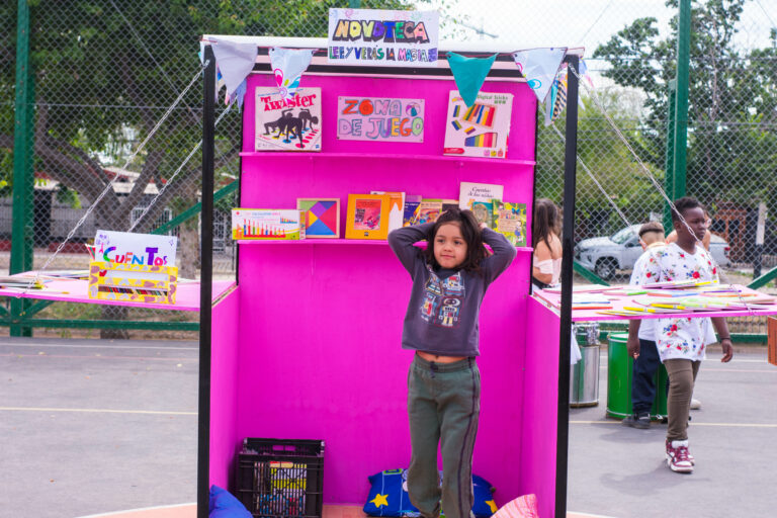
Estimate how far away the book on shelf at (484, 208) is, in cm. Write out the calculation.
Edges: (459, 201), (502, 201)
True size ≈ 26.5 cm
Apparent size = 502 − 459 = 43 px
Focal length ≈ 850 px
Distance from the camera = focal length × true size / apparent size = 850 × 26.5 / 43 = 523.8 cm
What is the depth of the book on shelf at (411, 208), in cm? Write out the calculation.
Edges: (413, 195), (410, 225)
True size ≈ 18.5 cm
Apparent size = √((413 − 410)² + (225 − 195)²) = 30 px
Distance from the camera = focal length × true size / apparent size = 850 × 18.5 / 30 = 524.2 cm
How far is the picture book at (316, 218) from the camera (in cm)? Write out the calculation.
Edges: (296, 208), (340, 208)
True size ≈ 25.9 cm
Apparent size = 340 − 296 = 44 px
Distance from the camera = focal length × true size / apparent size = 850 × 25.9 / 44 = 500.3 cm
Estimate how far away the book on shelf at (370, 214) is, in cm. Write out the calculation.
Edges: (368, 194), (368, 240)
True size ≈ 27.7 cm
Apparent size = 240 − 194 = 46 px
Distance from the camera = focal length × true size / apparent size = 850 × 27.7 / 46 = 511.8 cm
